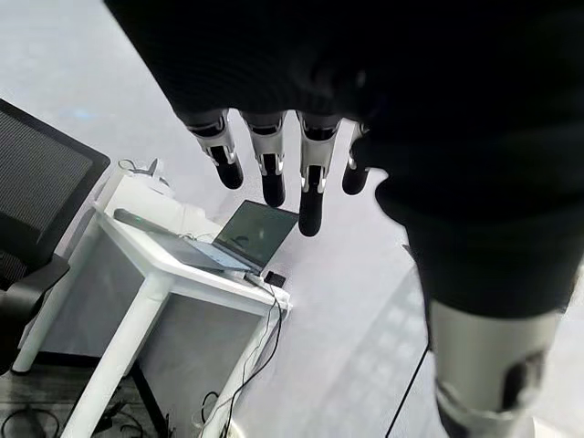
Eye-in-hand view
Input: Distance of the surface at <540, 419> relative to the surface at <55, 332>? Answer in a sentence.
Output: The actual distance between the surface at <55, 332> and the surface at <540, 419> is close to 1.478 m.
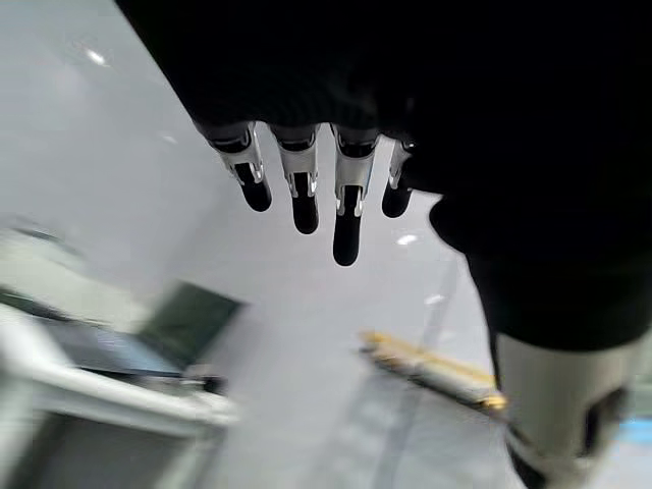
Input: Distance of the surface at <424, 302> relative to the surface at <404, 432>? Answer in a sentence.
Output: The actual distance between the surface at <404, 432> and the surface at <424, 302> is close to 0.289 m.
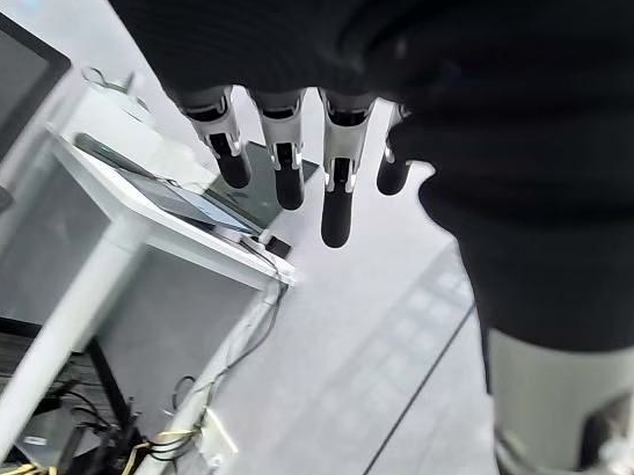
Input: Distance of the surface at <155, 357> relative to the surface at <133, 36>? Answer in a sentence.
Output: The actual distance between the surface at <133, 36> and the surface at <155, 357> is close to 1.146 m.
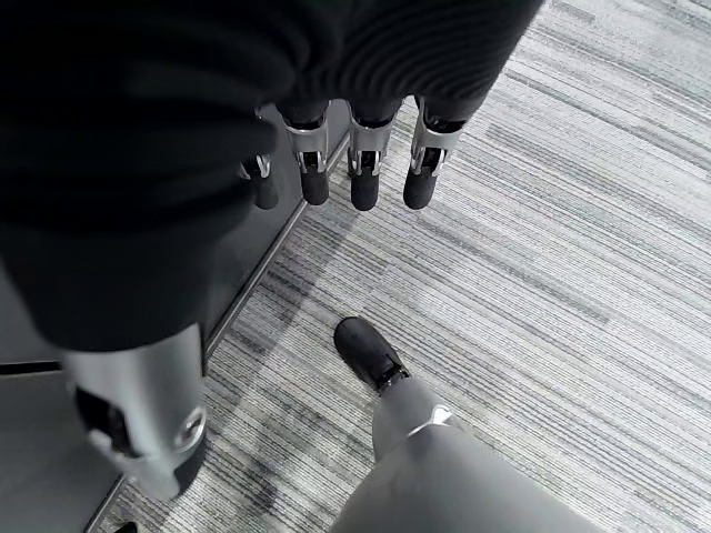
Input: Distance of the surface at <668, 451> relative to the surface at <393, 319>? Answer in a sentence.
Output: The actual distance between the surface at <393, 319> and the surface at <668, 451> is close to 0.438 m.
